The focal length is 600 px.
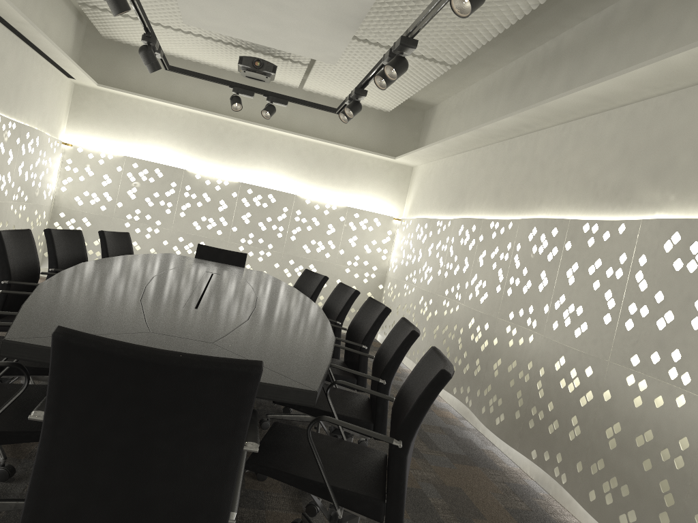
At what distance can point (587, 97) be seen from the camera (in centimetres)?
311

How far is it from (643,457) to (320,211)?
15.4 ft

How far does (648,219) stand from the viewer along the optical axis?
2.64 meters

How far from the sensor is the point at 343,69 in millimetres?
5248

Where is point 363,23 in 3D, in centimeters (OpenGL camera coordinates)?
(10, 160, -406)

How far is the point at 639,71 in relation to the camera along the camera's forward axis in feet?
8.56

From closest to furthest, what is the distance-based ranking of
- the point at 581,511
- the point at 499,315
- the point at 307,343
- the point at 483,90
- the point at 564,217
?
1. the point at 307,343
2. the point at 581,511
3. the point at 564,217
4. the point at 499,315
5. the point at 483,90

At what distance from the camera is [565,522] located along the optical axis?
2.74m

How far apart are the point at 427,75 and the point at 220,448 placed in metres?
4.21

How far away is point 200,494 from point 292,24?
109 inches

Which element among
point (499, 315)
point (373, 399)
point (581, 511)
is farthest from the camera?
point (499, 315)

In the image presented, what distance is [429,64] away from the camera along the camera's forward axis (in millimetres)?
4630

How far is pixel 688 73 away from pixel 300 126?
462 cm

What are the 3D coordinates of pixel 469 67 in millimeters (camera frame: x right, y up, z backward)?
(1012, 1622, -5057)

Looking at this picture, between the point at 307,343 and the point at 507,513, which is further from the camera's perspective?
the point at 507,513

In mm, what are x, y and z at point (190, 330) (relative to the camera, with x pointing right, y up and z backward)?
(-499, -218, -1903)

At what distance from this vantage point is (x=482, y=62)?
16.0 feet

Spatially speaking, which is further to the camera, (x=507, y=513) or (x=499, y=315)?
(x=499, y=315)

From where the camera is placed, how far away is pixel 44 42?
4.58m

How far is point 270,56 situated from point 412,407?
14.6 ft

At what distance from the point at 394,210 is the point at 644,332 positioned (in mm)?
4520

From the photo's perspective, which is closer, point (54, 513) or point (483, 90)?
point (54, 513)

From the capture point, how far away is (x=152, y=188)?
20.6 feet
